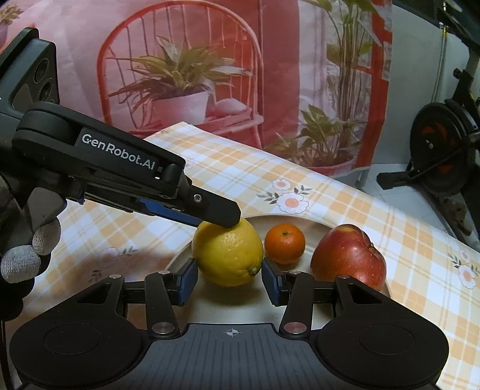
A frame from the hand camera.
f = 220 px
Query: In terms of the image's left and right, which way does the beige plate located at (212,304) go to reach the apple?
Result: Right
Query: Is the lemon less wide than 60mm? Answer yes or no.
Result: Yes
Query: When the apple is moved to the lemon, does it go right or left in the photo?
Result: Left
